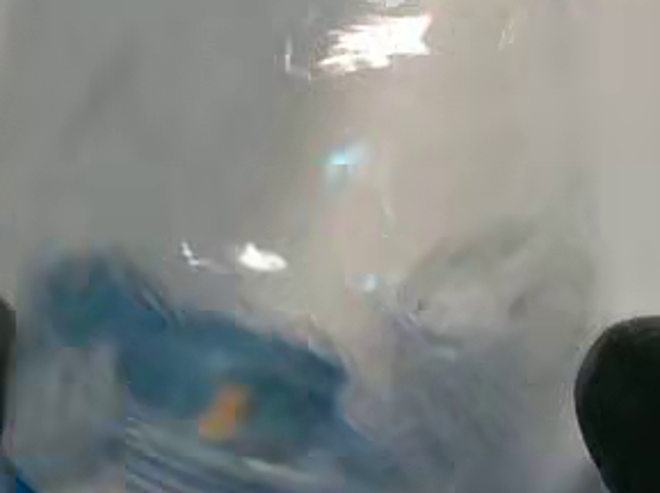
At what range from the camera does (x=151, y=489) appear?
9.6 cm

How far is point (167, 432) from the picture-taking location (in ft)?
0.30

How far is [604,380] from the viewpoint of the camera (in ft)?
0.29

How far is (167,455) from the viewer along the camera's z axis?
93 mm

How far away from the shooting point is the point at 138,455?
0.310ft

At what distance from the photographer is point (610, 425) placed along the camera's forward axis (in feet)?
0.28
